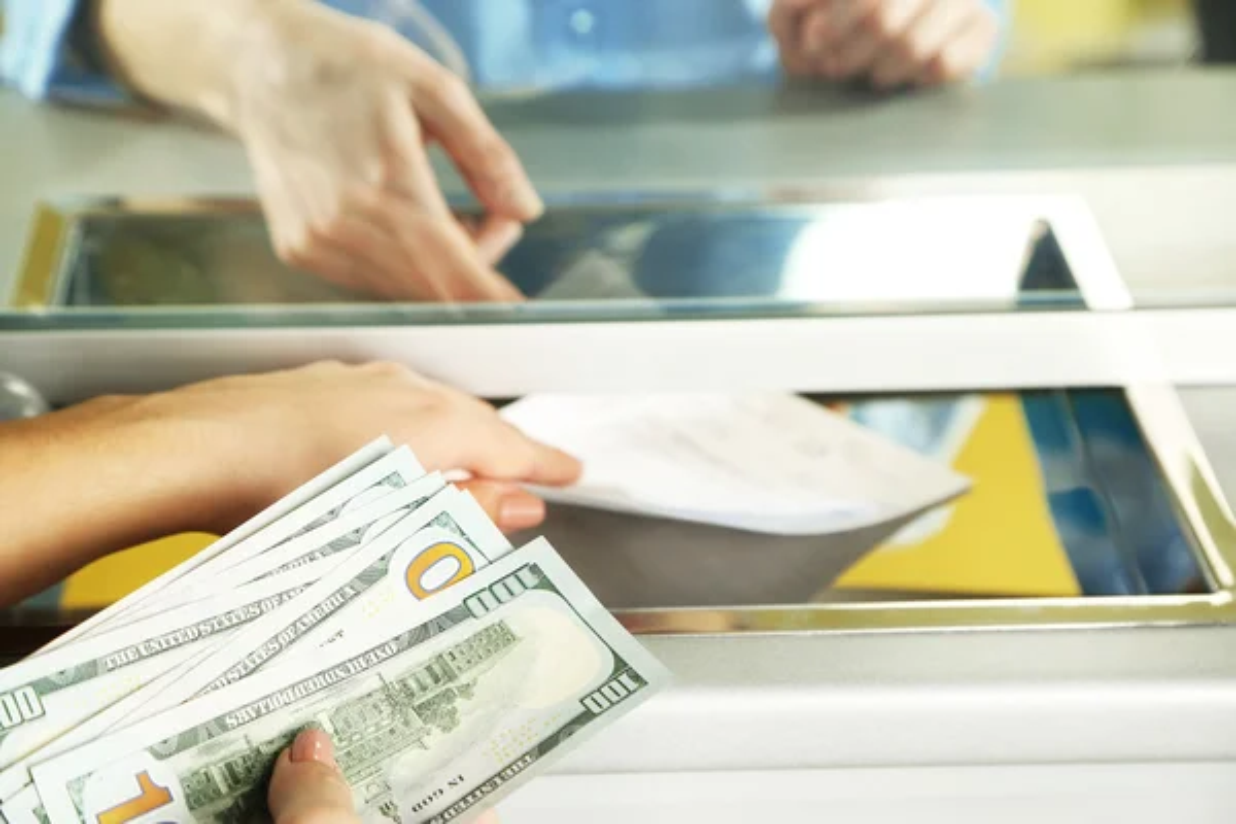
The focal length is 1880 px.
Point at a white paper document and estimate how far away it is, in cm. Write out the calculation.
Location: (734, 462)
Edge pixels: (503, 413), (965, 491)
Apparent size = √((965 − 503)² + (491 − 413)²) = 469 px
Physical size ≈ 20.0 cm
Depth = focal length × physical size / apparent size = 1880 × 20.0 / 469 = 80.2 cm
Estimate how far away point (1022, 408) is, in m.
0.822
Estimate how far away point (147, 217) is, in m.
0.827
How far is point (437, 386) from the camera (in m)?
0.787
